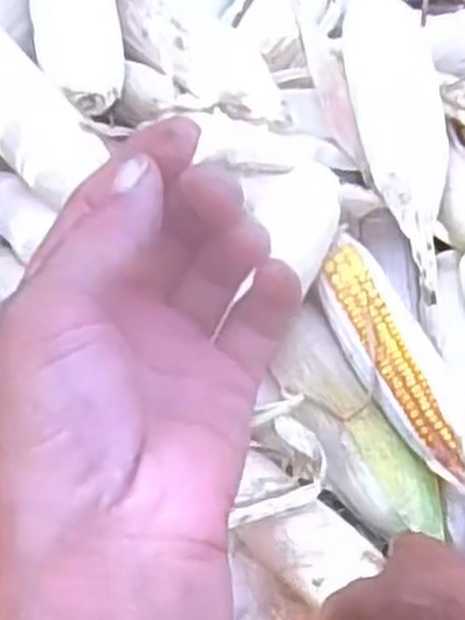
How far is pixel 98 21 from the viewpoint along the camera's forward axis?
74.2 cm

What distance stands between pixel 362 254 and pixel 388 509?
189mm

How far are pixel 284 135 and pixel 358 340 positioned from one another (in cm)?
17.9

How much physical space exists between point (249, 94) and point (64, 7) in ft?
0.52

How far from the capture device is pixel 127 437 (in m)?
0.22

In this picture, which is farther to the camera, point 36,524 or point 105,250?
point 105,250

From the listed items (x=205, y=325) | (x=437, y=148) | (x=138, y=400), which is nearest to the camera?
(x=138, y=400)

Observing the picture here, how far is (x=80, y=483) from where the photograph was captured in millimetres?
215

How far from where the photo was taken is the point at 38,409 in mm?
214

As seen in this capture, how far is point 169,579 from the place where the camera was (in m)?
0.22

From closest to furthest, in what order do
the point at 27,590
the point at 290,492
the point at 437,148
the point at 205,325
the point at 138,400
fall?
the point at 27,590 → the point at 138,400 → the point at 205,325 → the point at 290,492 → the point at 437,148

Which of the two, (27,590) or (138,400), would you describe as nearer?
(27,590)

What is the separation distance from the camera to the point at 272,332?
276 mm

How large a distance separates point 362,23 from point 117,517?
592 millimetres

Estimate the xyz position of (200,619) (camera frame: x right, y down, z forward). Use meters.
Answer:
(-0.008, 0.078, 0.222)

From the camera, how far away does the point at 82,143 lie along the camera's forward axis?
685 millimetres

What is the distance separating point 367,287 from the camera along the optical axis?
653 millimetres

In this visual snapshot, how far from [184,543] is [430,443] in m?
0.41

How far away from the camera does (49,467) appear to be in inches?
8.40

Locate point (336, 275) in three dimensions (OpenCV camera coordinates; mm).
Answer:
(77, -25, 663)

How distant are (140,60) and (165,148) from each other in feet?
1.69

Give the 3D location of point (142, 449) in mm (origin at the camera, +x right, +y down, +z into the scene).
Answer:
(-23, 36, 228)

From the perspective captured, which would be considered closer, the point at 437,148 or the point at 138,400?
the point at 138,400
